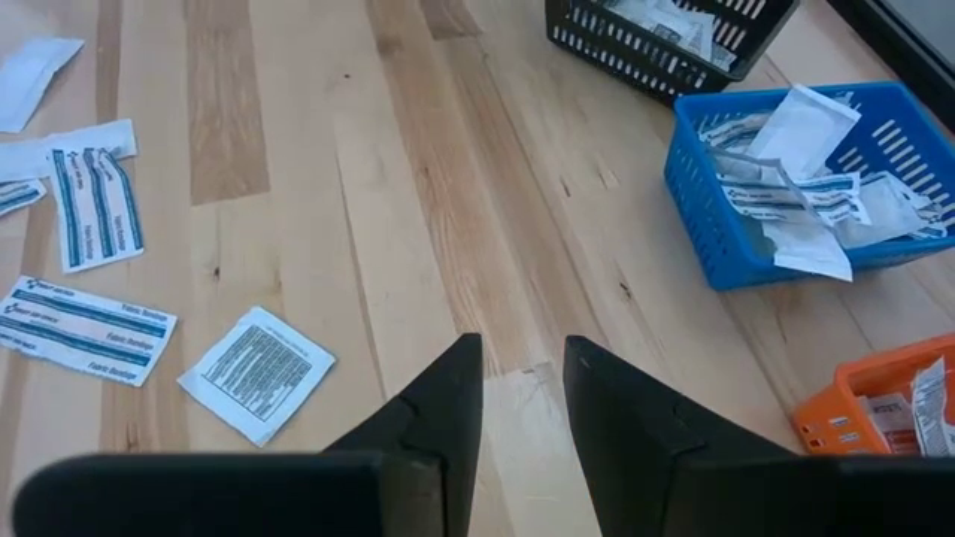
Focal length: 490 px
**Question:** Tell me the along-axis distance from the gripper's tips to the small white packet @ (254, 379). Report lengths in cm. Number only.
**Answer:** 10.5

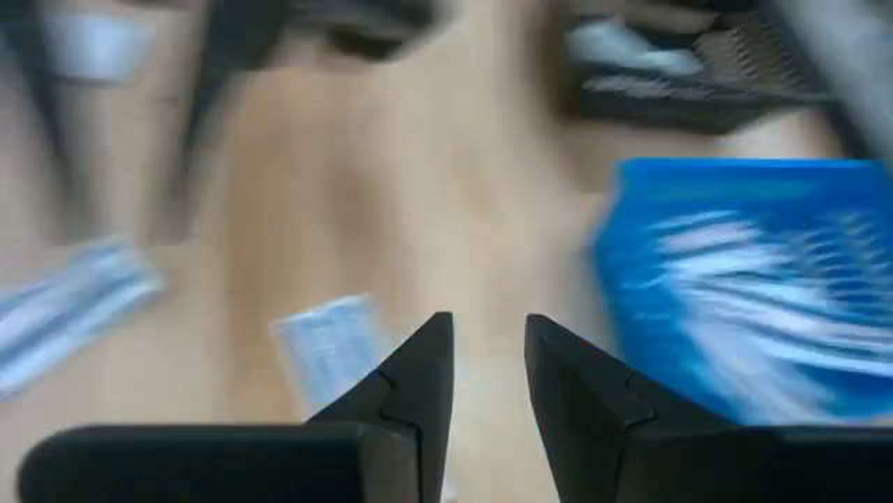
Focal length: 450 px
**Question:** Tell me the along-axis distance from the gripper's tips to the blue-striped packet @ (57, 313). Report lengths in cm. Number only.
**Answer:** 5.6

